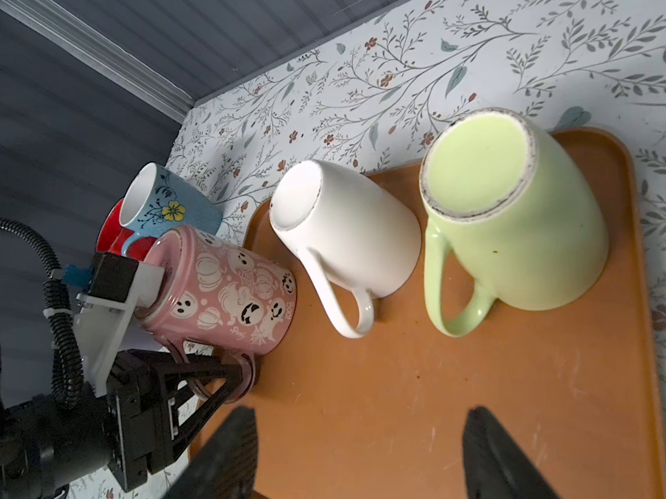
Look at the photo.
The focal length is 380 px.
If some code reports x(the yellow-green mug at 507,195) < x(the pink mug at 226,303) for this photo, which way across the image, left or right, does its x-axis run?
left
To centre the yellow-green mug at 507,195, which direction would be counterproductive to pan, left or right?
left
